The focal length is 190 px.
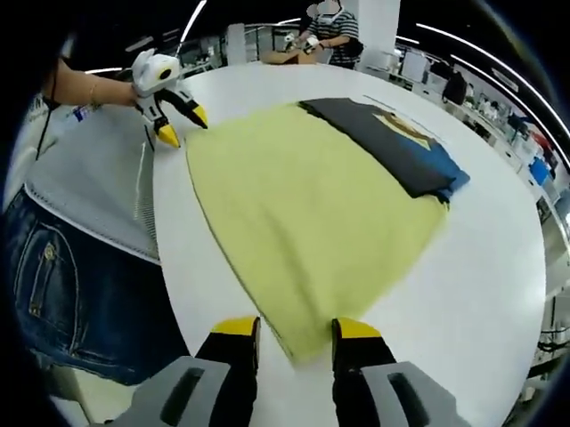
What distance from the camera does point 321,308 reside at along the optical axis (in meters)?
0.12

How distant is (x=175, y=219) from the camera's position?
0.541 ft

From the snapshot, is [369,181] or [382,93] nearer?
[369,181]

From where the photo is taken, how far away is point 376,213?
0.534 ft

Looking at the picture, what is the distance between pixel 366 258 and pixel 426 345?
0.09 meters

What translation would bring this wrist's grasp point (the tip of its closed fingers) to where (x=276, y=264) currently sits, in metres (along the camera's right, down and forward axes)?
(-0.023, -0.030, 0.011)

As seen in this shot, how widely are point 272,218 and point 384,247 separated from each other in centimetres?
9.9

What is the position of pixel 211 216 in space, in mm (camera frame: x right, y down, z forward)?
(-75, -12, 163)

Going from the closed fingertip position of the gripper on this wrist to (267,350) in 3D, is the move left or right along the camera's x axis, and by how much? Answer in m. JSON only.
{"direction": "left", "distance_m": 0.027}

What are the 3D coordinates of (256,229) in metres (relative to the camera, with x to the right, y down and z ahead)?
(-0.030, -0.001, 0.156)

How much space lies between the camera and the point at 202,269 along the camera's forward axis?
13.5 cm

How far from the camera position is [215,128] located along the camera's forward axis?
267 mm

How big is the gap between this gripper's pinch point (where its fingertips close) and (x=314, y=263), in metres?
0.03

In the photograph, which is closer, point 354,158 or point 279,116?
point 354,158

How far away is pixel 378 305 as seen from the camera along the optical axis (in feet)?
0.40

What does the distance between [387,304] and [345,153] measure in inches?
7.08

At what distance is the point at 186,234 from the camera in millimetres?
153

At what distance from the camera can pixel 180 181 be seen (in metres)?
0.20

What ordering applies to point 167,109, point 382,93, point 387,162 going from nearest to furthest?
point 387,162
point 167,109
point 382,93

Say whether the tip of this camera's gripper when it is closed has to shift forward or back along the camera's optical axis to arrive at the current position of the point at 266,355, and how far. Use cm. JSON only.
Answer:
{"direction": "back", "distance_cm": 2.7}

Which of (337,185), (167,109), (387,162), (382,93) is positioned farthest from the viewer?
(382,93)

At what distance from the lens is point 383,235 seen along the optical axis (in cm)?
15.2

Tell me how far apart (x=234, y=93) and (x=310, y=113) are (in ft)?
0.94

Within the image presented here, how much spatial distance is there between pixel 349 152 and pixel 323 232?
131 millimetres

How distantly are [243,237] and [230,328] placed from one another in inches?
3.22

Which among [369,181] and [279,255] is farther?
[369,181]

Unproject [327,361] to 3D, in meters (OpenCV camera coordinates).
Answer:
(0.022, 0.084, 0.098)
